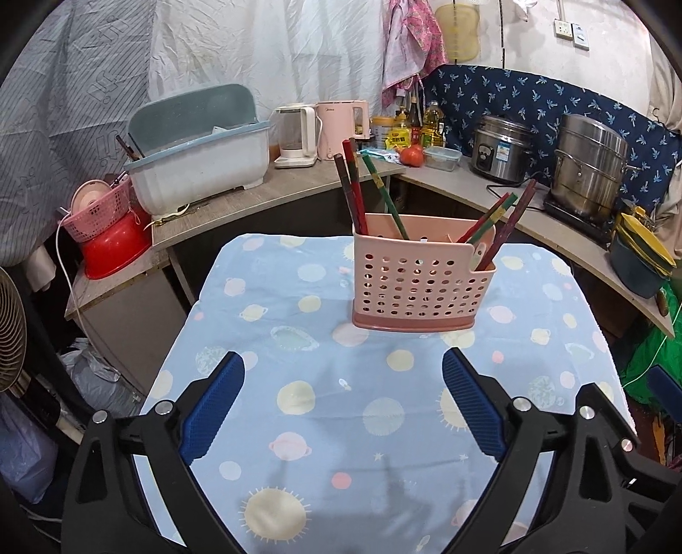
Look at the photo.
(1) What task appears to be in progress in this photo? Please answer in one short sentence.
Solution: The grippers appear to be sorting or placing chopsticks in a holder.
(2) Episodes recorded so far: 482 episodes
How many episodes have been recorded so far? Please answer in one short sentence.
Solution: So far, 482 episodes have been recorded.
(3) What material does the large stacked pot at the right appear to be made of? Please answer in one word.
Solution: Metal
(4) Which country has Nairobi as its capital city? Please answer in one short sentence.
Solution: Nairobi is the capital city of Kenya.
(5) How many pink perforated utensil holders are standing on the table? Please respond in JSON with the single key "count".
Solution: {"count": 1}
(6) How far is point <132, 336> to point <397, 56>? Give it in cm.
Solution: Roughly 158cm.
